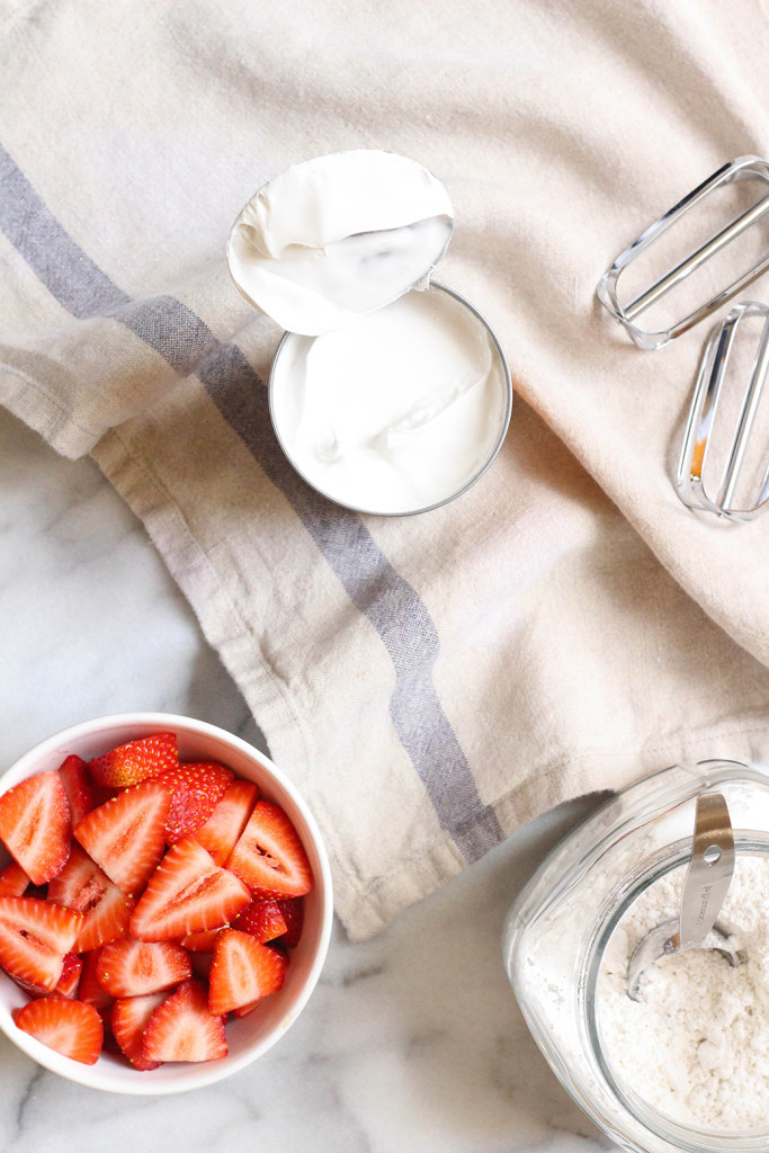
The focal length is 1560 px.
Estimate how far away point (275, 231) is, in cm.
47.1
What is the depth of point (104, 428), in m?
0.54
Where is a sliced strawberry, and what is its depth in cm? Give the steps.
Location: (187, 896)
Endpoints: (131, 927), (231, 873)
Span in pixels = sqrt((231 - 131)^2 + (927 - 873)^2) = 114 px
True span: about 3.6 cm
Distance from the camera = focal length * true span / span in pixels = 1560 * 3.6 / 114 = 49.3 cm
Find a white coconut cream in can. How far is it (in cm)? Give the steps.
Location: (369, 333)
Endpoints: (314, 160), (425, 510)
Span in pixels = sqrt((425 - 314)^2 + (510 - 160)^2) = 367 px
True span: about 12.2 cm
Distance from the camera = focal length * true span / span in pixels = 1560 * 12.2 / 367 = 51.9 cm
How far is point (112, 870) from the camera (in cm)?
49.6
